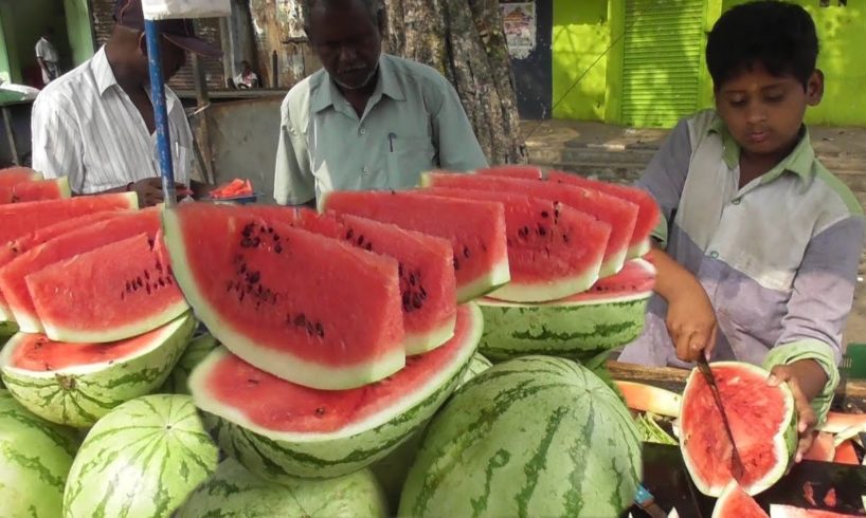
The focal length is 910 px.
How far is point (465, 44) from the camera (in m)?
2.76
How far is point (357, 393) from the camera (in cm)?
80.7
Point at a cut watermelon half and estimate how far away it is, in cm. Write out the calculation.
Position in the image: (325, 415)
Endpoints: (211, 430), (456, 384)
Size in the image = √((456 - 211)² + (430 - 384)²) = 249 px
Physical size ≈ 22.0 cm
Distance = focal length · physical size / size in the image = 910 · 22.0 / 249 = 80.4 cm
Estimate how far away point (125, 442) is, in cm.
95.0
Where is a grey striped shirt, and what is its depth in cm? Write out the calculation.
Position in the image: (101, 132)
Endpoints: (33, 113), (192, 155)
Size in the image = √((192 - 33)² + (155 - 113)²) = 164 px
Physical size ≈ 36.3 cm
Distance = focal length · physical size / size in the image = 910 · 36.3 / 164 = 201.4 cm
